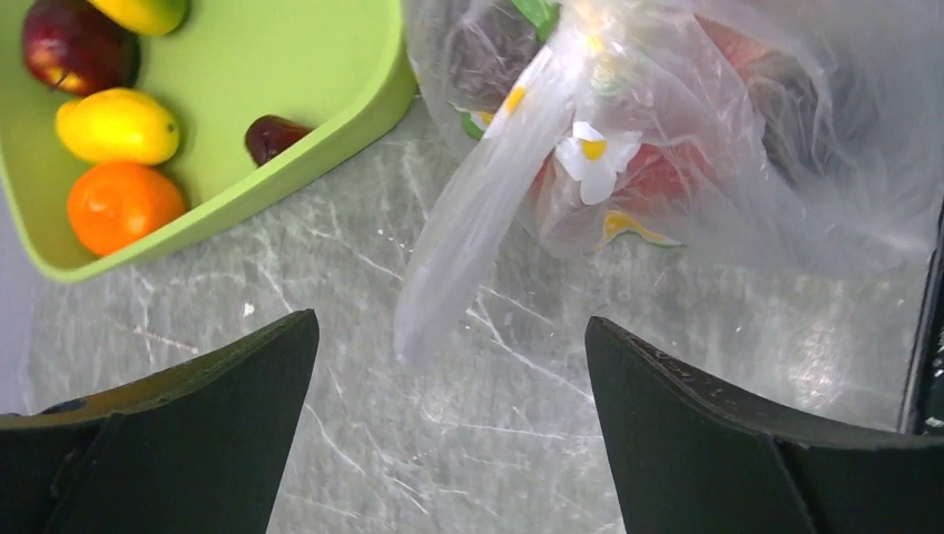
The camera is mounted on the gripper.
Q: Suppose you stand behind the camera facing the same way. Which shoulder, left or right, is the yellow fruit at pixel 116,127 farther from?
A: Right.
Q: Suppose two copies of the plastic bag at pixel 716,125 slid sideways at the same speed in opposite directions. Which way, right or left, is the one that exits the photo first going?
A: Right.
